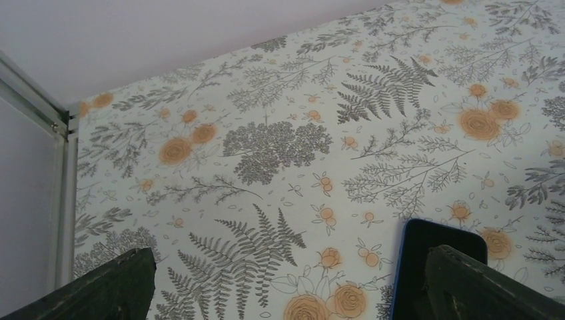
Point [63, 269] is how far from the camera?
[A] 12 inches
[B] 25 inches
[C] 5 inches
[A] 12 inches
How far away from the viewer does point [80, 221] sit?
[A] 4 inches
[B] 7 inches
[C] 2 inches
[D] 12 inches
[D] 12 inches
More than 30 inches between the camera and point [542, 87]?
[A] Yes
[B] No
[B] No
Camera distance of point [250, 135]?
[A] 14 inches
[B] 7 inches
[A] 14 inches
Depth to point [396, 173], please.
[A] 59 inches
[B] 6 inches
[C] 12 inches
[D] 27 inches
[C] 12 inches
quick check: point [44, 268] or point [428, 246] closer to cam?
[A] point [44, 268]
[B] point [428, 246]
[B] point [428, 246]
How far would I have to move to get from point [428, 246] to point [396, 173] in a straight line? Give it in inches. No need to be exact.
3 inches
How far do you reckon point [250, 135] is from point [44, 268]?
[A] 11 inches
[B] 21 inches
[A] 11 inches
